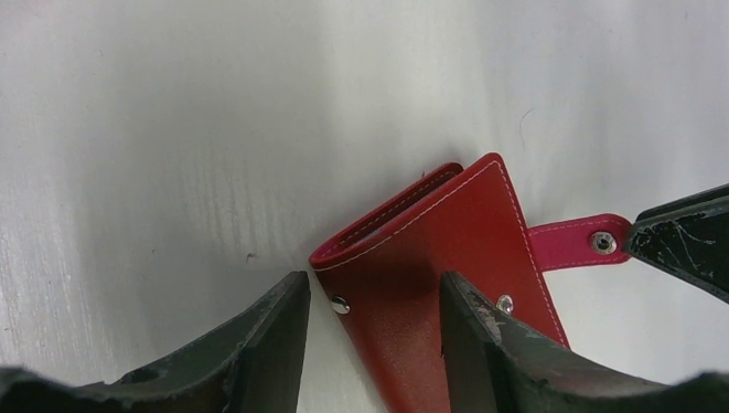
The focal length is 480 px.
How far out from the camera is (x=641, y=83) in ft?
0.81

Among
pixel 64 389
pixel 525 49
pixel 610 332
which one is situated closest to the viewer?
pixel 64 389

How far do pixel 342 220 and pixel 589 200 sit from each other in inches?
5.29

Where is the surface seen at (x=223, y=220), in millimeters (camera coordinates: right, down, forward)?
(-41, 4, 141)

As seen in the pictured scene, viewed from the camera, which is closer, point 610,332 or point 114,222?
point 114,222

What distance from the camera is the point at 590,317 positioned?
0.750 ft

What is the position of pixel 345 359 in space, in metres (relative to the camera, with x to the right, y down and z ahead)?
(-0.006, 0.052, 0.161)

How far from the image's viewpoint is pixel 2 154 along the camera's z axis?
115 millimetres

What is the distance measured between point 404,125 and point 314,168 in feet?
0.13

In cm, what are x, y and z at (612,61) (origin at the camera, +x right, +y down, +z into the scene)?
(12.4, -7.2, 23.5)

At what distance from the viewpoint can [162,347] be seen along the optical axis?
13.2 cm

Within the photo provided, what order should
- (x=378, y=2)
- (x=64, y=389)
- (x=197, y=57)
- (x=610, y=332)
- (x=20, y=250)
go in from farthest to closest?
(x=610, y=332)
(x=378, y=2)
(x=197, y=57)
(x=20, y=250)
(x=64, y=389)

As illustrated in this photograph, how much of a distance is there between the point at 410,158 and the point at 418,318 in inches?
2.26

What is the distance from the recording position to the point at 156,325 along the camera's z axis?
0.13 meters

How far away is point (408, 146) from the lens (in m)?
0.17

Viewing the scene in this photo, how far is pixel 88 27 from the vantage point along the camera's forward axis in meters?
0.12

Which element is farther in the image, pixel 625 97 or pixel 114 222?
pixel 625 97

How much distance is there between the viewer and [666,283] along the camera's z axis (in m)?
0.26

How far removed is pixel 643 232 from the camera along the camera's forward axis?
159mm

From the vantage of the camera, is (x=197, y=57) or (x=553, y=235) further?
(x=553, y=235)

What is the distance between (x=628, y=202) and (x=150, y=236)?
0.23m

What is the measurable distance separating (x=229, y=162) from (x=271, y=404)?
0.07 m

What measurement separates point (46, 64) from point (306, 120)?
0.226 ft
